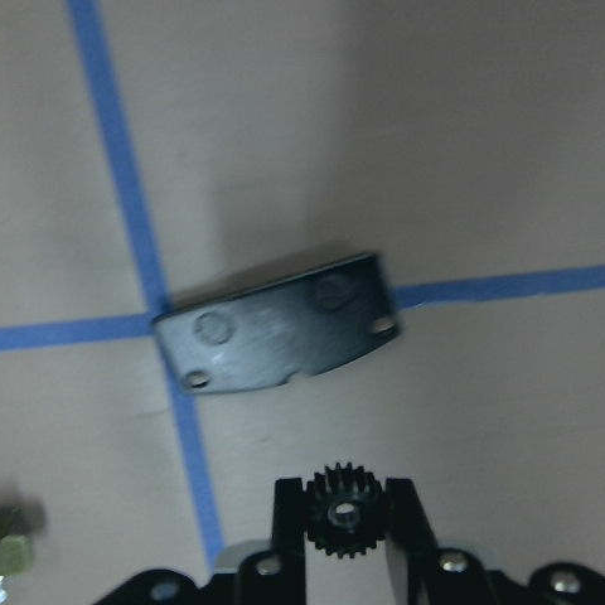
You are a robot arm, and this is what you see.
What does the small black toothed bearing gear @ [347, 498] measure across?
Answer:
Approximately 2 cm.
